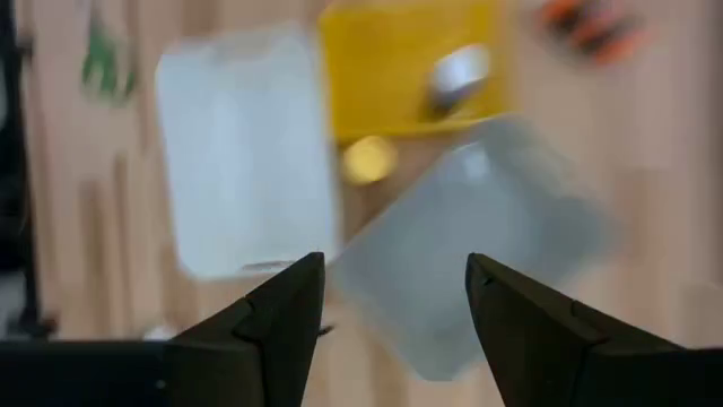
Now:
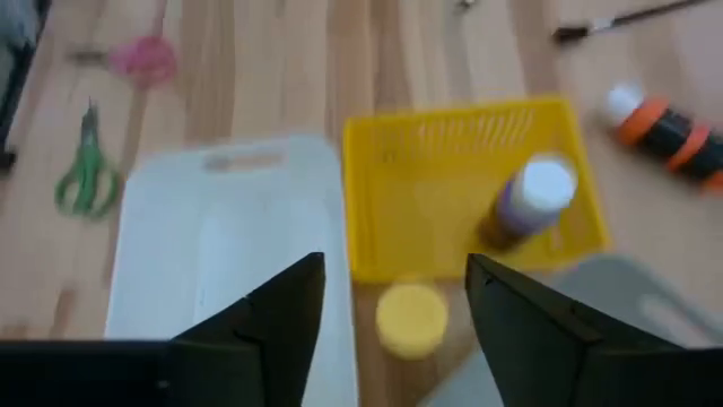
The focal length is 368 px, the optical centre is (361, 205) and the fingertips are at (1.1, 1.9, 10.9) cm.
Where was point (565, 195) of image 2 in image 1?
[484, 69]
